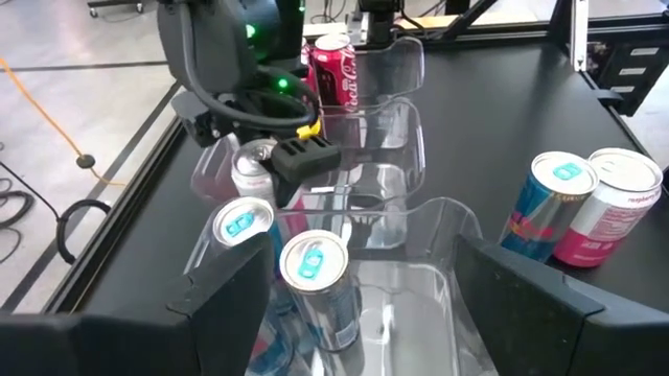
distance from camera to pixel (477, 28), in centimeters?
72.2
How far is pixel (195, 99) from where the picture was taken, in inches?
11.1
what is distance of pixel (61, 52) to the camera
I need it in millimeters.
3195
